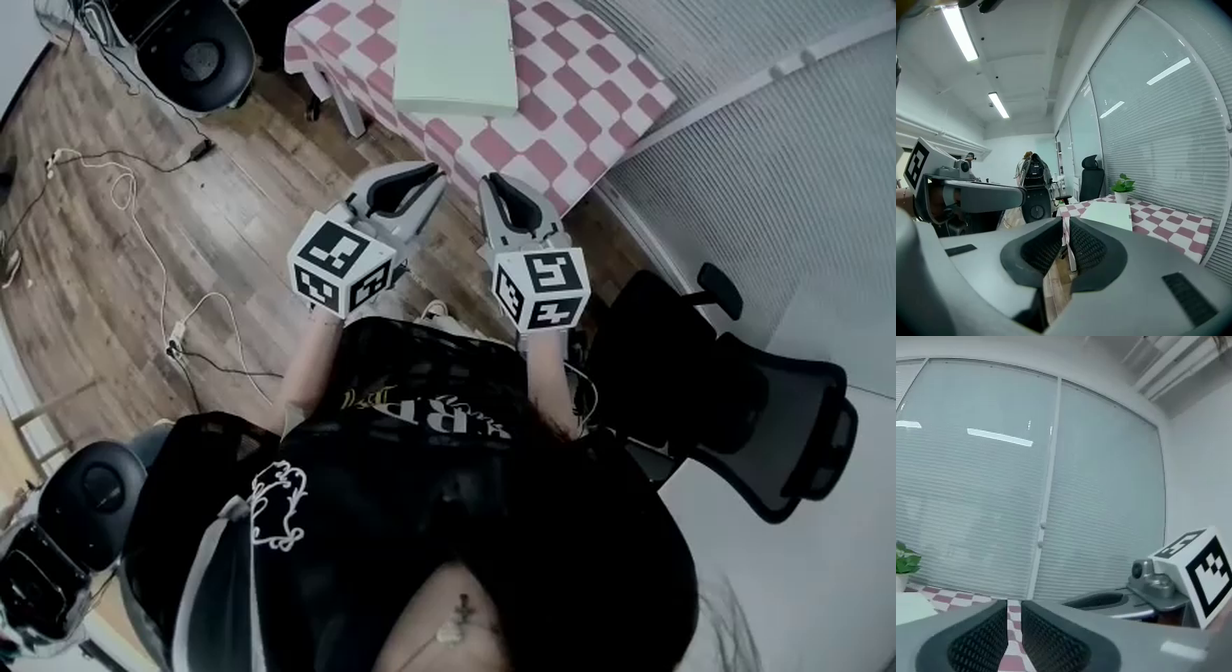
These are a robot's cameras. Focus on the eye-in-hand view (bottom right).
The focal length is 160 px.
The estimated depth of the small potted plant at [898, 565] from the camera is 38.1 centimeters.
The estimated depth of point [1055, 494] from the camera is 97.9 centimeters.
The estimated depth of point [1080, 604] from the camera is 17.8 centimeters.
